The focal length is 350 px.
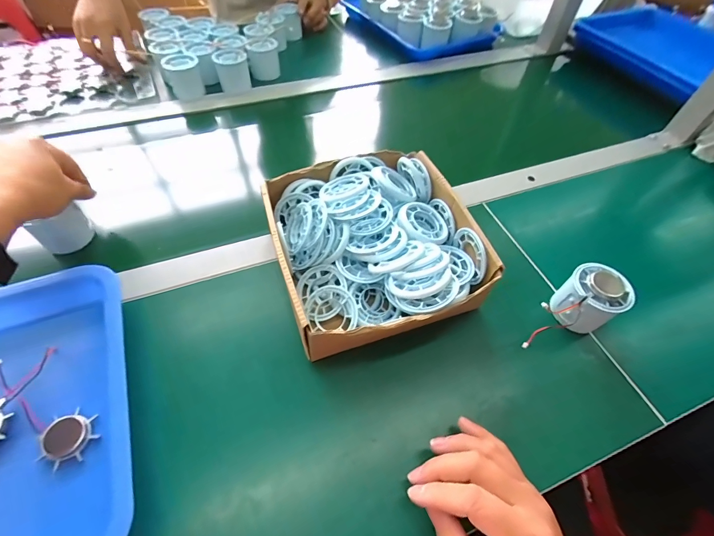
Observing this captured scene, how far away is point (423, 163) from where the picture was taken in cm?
39.9

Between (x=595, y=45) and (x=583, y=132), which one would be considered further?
(x=583, y=132)

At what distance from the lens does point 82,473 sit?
27.1 cm

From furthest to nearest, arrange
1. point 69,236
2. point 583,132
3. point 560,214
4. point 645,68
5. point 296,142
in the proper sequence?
point 296,142, point 560,214, point 583,132, point 645,68, point 69,236

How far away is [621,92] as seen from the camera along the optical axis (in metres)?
0.672

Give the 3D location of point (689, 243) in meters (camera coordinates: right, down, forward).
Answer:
(0.611, -0.045, 0.636)

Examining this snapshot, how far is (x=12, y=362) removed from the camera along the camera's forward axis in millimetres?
302

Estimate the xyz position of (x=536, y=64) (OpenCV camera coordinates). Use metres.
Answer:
(0.404, -0.457, 0.779)

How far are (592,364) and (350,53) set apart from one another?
1.048 m

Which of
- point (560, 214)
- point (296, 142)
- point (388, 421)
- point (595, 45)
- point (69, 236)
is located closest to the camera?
point (388, 421)

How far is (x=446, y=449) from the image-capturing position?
10.36 inches

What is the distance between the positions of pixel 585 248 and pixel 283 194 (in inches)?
34.27

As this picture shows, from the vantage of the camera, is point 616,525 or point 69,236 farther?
point 616,525

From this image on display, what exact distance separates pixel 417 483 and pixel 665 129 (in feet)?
2.316

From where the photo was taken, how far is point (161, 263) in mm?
409

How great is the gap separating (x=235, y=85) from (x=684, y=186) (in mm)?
782

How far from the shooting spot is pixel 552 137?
2.799ft

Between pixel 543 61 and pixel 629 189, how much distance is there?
1.095 feet

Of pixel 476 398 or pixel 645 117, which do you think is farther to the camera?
pixel 645 117

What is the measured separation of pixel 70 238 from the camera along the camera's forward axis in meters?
0.391

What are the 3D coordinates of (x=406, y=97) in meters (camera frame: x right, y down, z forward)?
(0.141, -0.488, 0.992)

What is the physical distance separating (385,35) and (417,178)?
52.2cm

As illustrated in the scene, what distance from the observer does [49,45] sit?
25.97 inches
